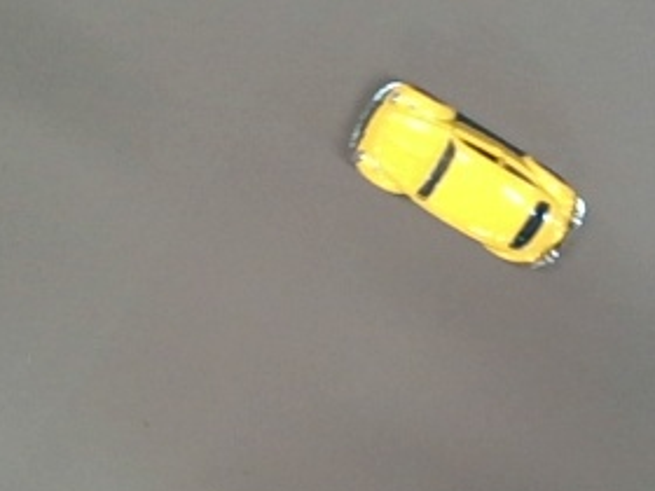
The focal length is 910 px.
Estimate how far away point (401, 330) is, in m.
0.47
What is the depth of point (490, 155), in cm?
40.4
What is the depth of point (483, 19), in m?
0.40
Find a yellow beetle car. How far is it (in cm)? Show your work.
Location: (431, 157)
Opposite edges: (363, 117), (567, 236)
Span in pixels = √((567 - 363)² + (236 - 117)²) = 236 px
True span ≈ 10.9 cm
Depth = focal length × true span / span in pixels = 910 × 10.9 / 236 = 42.0 cm
